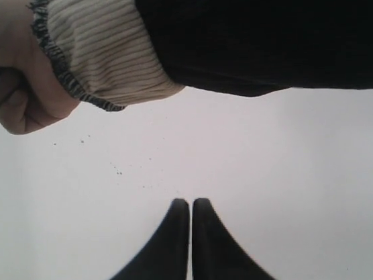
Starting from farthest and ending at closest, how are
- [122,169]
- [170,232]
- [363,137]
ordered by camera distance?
[122,169] → [363,137] → [170,232]

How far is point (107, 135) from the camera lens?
802 mm

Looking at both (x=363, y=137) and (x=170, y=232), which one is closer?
(x=170, y=232)

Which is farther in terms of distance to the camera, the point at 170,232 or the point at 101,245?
the point at 101,245

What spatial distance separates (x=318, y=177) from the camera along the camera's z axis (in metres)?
0.644

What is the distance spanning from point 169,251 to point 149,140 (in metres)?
0.687

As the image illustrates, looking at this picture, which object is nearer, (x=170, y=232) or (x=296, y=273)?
(x=170, y=232)

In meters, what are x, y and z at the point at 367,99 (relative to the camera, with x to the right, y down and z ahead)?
(0.335, -0.075, 0.608)

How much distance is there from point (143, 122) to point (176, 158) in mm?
114

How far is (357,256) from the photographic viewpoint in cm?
63.2

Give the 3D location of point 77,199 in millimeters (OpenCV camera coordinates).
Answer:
(-279, 153, 864)

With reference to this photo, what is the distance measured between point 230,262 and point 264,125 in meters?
0.613

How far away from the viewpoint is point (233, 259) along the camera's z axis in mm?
79

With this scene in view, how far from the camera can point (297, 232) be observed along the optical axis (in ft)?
2.196

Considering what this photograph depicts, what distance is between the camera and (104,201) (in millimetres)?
833

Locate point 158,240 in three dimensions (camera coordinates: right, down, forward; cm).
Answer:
(-0.7, 2.6, 8.8)

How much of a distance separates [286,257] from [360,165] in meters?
0.238

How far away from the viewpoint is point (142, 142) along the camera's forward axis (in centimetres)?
77.1

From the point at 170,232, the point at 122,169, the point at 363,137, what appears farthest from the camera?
the point at 122,169

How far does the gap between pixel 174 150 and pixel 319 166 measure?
303mm

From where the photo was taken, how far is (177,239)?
0.286ft

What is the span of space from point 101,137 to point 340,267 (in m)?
0.589

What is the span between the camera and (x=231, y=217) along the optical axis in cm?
71.5
